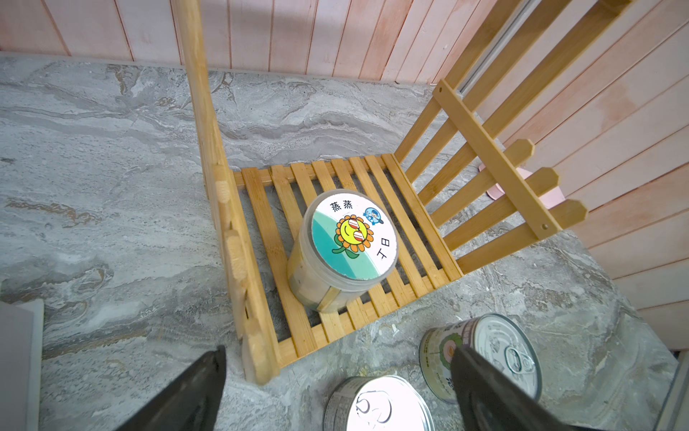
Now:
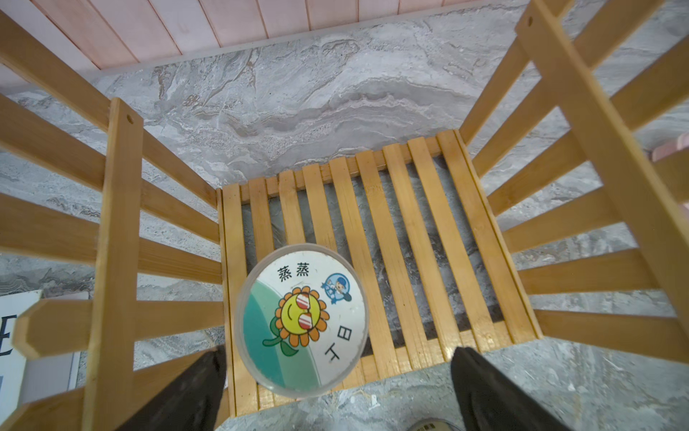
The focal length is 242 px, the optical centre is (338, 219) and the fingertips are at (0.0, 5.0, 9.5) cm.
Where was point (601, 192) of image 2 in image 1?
[485, 171]
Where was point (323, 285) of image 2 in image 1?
[364, 214]
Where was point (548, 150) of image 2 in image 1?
[453, 157]
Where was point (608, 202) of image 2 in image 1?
[488, 175]
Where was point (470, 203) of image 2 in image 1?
[409, 197]
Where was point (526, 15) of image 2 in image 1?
[438, 86]
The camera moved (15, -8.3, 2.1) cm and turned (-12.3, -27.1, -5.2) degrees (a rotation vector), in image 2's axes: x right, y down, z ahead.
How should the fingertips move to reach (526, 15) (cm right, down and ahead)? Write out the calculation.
Match in image 1: (438, 86)
Lens distortion: small
Without the rotation = (438, 86) rotated by (12.3, 27.1, 5.2) degrees = (703, -67)
Shift in x = 703 - 526 = 177 px
Pixels from centre = 703 - 338 = 365 px
Depth = (focal length × move right - pixels from centre × move ahead) / shift = (242 × 15 - 365 × 2.1) / 177 = (3630 - 766.5) / 177 = 2863.5 / 177 = 16.2 cm
Right of the camera ≈ 12.6 cm
Down from the camera ≈ -12.8 cm
From the fingertips = (right, down, depth) - fingertips = (12.6, -12.8, 16.2) - (0.0, 5.0, 9.5) = (12.6, -17.8, 6.7) cm
Between the fingers? no
